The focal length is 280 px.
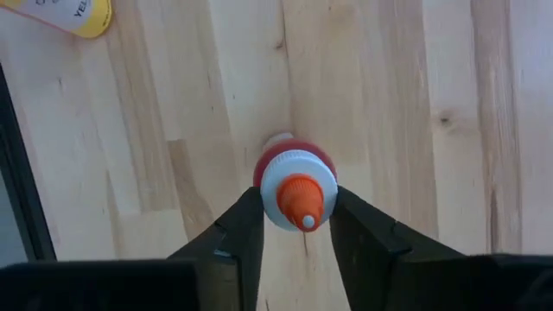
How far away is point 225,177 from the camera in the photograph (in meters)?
0.191

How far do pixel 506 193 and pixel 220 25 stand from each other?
0.223 metres

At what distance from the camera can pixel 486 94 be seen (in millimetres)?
182

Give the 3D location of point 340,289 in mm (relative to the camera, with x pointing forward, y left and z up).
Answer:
(204, -47, -99)

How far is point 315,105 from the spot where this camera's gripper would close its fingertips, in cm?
9.1

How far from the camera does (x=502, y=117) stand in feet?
0.606

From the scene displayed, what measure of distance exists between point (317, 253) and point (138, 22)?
194 millimetres

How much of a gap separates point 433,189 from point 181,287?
0.198 metres

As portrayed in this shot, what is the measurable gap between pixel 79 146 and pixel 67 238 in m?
0.068

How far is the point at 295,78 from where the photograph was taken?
181mm

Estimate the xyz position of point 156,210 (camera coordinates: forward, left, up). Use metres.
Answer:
(0.194, 0.082, -0.039)

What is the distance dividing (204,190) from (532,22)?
23.7 cm

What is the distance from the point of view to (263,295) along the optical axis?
0.671 feet

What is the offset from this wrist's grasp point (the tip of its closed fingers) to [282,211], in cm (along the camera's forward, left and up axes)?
(-1.8, 0.8, 0.0)

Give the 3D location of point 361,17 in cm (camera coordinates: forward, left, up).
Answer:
(17.5, -5.4, 8.6)

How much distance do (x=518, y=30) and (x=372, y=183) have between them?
0.435ft

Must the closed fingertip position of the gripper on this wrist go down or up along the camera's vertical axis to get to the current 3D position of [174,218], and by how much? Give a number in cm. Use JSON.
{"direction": "down", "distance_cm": 2.6}

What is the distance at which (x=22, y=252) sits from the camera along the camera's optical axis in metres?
0.199

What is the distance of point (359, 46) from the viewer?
0.178 meters

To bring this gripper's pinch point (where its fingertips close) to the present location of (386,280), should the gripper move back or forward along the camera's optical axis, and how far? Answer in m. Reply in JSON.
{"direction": "back", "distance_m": 0.044}

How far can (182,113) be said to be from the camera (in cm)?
18.4

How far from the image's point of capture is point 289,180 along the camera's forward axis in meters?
0.092
